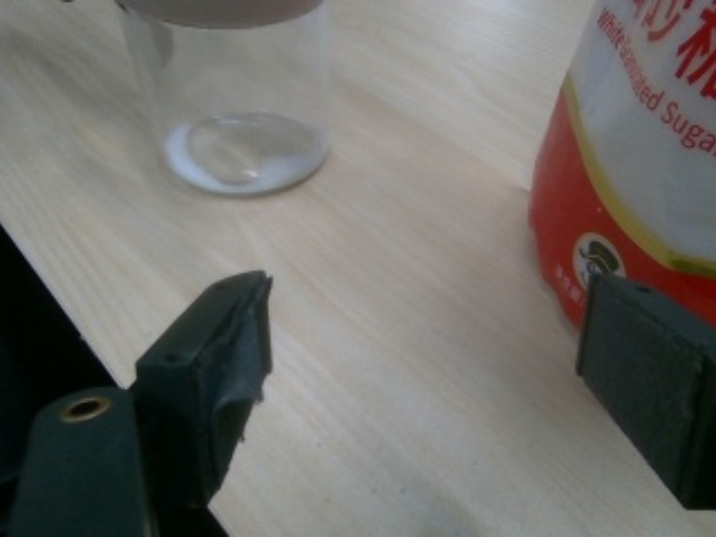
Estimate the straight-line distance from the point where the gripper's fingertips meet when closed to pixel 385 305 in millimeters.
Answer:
75

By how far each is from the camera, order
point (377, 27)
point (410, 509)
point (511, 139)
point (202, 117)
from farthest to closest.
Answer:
point (377, 27) > point (511, 139) > point (202, 117) > point (410, 509)

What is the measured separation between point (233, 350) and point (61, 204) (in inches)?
6.83

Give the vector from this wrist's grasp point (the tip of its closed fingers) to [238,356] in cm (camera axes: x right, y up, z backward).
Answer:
(-3.4, -0.6, 2.9)

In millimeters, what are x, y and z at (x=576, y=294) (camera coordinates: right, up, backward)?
(76, -9, -166)

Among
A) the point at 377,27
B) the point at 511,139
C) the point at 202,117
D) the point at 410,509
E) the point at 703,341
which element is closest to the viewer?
the point at 703,341

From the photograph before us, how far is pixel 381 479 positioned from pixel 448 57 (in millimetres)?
272

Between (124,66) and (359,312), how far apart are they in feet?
0.722

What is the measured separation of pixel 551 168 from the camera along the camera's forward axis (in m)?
0.173

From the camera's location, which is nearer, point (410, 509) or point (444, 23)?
point (410, 509)

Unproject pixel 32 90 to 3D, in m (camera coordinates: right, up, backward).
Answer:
(-0.174, 0.095, -0.267)

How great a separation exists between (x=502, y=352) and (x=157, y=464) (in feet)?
0.435

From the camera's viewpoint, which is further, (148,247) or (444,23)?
(444,23)

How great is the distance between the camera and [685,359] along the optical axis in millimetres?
69

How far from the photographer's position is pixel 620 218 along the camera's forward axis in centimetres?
13.5

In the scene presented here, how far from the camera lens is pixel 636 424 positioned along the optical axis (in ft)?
0.267

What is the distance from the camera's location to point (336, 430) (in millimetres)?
151

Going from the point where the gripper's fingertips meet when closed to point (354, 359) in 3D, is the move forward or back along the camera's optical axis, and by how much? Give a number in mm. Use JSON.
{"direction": "forward", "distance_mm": 58}

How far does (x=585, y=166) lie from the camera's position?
0.149 m

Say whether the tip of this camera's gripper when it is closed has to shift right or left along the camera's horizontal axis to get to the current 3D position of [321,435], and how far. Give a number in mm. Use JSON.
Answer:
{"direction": "left", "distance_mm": 25}

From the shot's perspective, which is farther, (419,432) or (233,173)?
(233,173)

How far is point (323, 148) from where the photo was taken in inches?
9.14

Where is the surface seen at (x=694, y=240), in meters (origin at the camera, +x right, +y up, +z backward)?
(0.085, 0.007, -0.118)

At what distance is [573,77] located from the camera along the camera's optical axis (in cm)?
16.4

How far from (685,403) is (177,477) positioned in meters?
0.075

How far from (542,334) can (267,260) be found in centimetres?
11.1

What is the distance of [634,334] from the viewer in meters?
0.082
